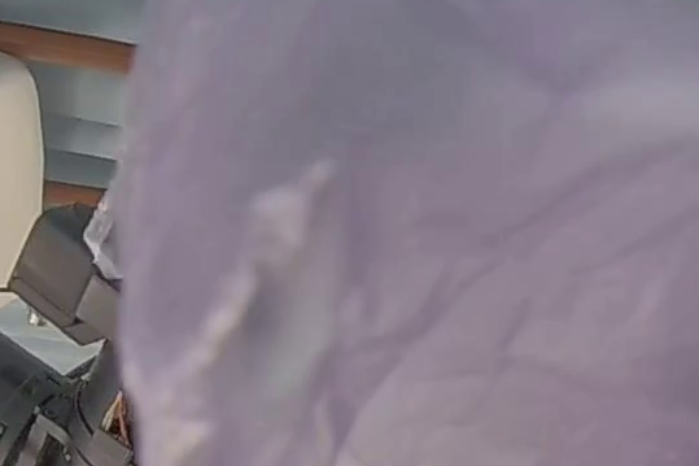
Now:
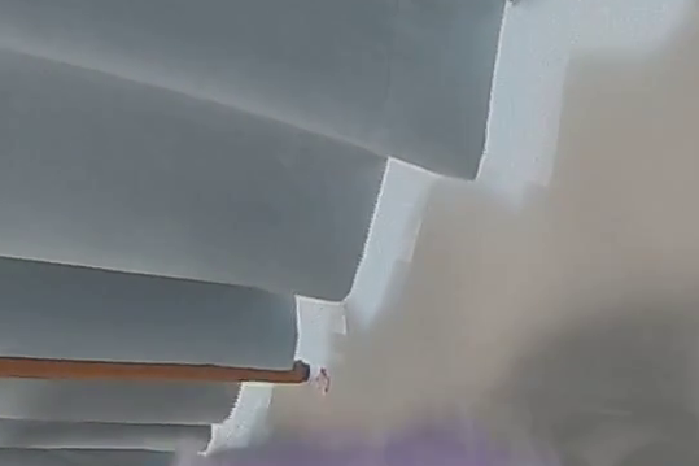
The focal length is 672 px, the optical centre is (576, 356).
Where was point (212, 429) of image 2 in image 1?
hidden
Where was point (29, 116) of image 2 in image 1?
out of view
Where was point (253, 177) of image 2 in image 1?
out of view
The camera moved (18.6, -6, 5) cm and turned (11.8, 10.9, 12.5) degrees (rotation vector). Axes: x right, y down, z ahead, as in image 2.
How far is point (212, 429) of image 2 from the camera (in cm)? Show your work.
In image 1: hidden, so can't triangulate
Depth ≈ 85.2 cm
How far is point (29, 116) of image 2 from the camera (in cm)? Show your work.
In image 1: out of view, so can't triangulate
Depth ≈ 37.3 cm
